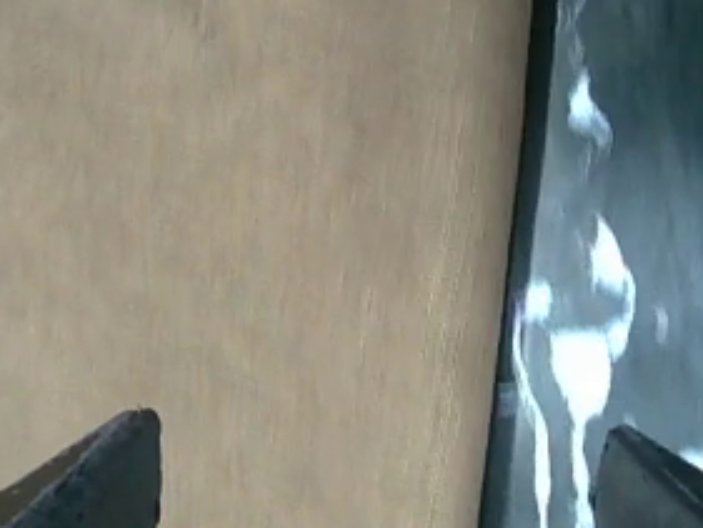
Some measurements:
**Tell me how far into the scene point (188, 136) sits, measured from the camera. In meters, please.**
0.253 meters.

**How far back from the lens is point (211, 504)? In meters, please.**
0.301 meters.

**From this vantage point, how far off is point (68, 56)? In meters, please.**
0.260 meters.

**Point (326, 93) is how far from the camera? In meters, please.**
0.232 meters.

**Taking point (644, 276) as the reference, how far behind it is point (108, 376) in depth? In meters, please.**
0.084 meters.

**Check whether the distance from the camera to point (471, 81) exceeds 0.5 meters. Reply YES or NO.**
NO.

